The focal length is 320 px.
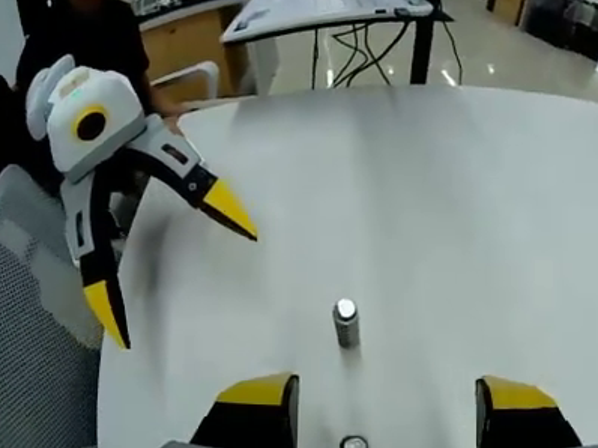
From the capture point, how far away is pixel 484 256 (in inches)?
9.81

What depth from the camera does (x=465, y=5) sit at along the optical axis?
3.708 metres

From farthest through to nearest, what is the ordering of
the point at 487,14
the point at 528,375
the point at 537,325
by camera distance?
the point at 487,14 → the point at 537,325 → the point at 528,375

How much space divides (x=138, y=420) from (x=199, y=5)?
2027mm

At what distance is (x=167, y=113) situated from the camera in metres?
0.779

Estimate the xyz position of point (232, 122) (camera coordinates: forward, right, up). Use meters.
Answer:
(0.451, -0.105, 0.148)

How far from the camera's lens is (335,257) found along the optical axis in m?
0.275

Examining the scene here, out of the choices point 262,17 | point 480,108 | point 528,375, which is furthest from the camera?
point 480,108

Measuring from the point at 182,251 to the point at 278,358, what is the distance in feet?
0.491

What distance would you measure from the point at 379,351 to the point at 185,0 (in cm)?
231.5

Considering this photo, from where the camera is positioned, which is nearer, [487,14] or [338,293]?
[338,293]

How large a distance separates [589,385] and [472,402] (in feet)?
0.366

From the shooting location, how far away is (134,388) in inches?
8.77

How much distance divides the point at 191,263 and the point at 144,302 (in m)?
0.062

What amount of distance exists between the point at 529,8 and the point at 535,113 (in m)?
4.427

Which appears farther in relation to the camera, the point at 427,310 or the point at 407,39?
the point at 407,39

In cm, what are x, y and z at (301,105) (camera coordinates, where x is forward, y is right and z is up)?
(45.3, -0.3, 17.5)

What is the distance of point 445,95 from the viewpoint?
0.437m

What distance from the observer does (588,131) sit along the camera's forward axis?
0.355 m

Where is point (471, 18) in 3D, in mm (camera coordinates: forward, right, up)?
(3235, 2127, 2909)

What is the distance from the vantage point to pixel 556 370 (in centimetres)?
16.8

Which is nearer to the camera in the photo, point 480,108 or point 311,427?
point 311,427

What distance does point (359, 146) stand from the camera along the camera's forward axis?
37.1 cm
